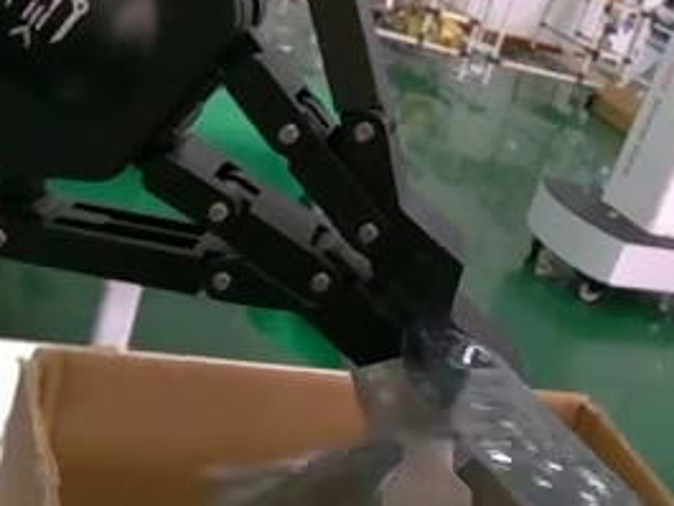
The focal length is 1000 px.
Tell me the distance from the camera to the spot at pixel (75, 329). Round it. Tell me briefly.
Close to 2.23 m.
Does the spot at pixel (95, 301) sit beyond the 1 m mark from the camera?
yes
How far away from the viewer does the spot at pixel (153, 64) sit? Round it. Tell me briefly.
Its depth is about 0.20 m.
Which is closest to the camera between the spot at pixel (314, 380) and the spot at pixel (555, 164)? Tell me briefly.
The spot at pixel (314, 380).
Less than 0.09 m from the camera: is that where the spot at pixel (426, 227) is?
no
Work out how far the spot at pixel (347, 291) is from the camera's viewpoint. Round it. Tell me briefly.
That's 0.22 m.
